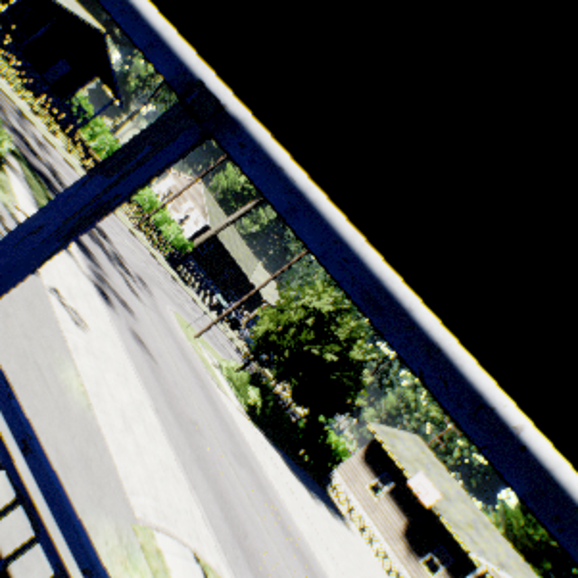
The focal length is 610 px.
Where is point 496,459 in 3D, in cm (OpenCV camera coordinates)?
(107, 89, 341)

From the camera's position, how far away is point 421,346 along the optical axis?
3.63 meters

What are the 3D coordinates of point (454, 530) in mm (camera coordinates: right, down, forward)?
(8616, 12857, 34358)

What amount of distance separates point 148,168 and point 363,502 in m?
36.8

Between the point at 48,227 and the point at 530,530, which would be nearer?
the point at 48,227

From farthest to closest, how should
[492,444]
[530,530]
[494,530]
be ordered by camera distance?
1. [530,530]
2. [494,530]
3. [492,444]

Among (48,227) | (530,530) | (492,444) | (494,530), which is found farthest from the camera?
(530,530)

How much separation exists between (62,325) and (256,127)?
33.0ft

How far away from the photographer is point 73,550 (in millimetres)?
3544

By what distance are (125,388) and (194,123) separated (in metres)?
10.6

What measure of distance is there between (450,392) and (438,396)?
2.6 inches

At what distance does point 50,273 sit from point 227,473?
753 centimetres

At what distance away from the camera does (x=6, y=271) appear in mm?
4076

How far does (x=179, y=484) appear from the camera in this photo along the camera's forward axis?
42.0 ft

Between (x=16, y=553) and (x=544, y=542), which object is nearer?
(x=16, y=553)

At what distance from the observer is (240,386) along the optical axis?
29286 mm

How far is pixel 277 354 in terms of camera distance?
3057 centimetres

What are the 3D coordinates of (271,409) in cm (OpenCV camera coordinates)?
(-105, 629, 3250)

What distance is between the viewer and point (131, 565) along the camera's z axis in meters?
8.59

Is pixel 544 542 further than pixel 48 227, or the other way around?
pixel 544 542

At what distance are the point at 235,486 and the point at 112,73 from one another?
36.9m

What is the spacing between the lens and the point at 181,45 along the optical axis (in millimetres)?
4508

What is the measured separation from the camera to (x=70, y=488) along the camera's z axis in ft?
27.6
